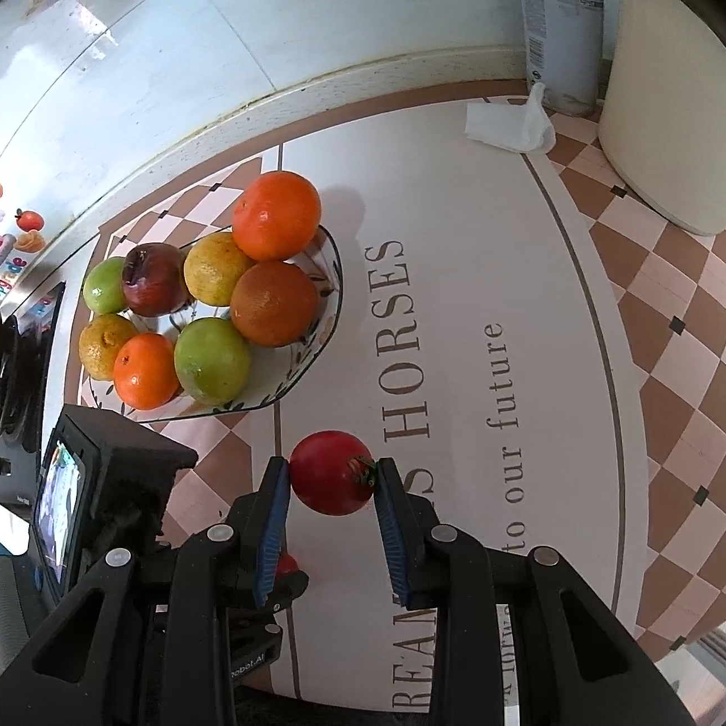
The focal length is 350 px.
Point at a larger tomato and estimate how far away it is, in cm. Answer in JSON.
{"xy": [330, 471], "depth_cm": 11.1}
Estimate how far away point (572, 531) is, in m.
0.15
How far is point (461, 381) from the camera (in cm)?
20.1
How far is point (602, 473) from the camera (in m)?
0.15
